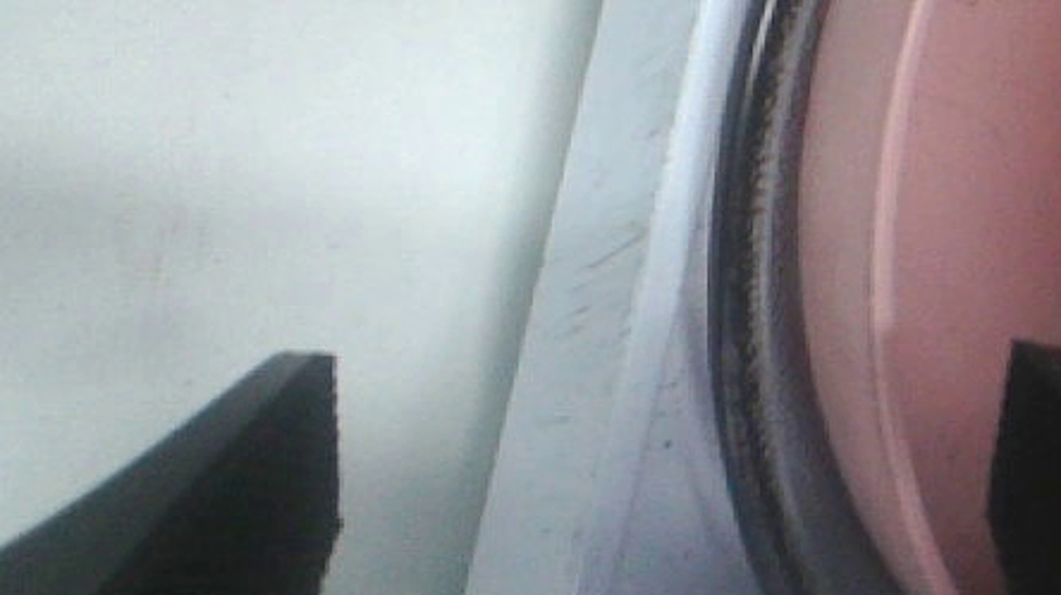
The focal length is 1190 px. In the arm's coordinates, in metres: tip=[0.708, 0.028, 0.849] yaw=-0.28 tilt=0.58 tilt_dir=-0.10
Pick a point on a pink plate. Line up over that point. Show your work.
Pink plate: pixel (1031, 197)
Spot straight below the gripper: (344, 188)
Gap right in the picture ~ 0.102 m
Gap up in the picture ~ -0.004 m
Picture right, in the arm's axes = (cos(yaw), sin(yaw)) = (cos(-0.28), sin(-0.28)) = (0.961, -0.276)
Picture up, in the arm's axes = (-sin(yaw), cos(yaw)) = (0.276, 0.961)
Move = gap right * picture right + gap up * picture up = 0.102 * (0.961, -0.276) + (-0.004) * (0.276, 0.961) = (0.097, -0.032) m
New position = tip + move = (0.708, 0.028) + (0.097, -0.032) = (0.805, -0.004) m
Distance to move = sqrt(0.097**2 + (-0.032)**2) = 0.102 m
Already lined up (within 0.02 m)? 0.102 >= 0.02, so no
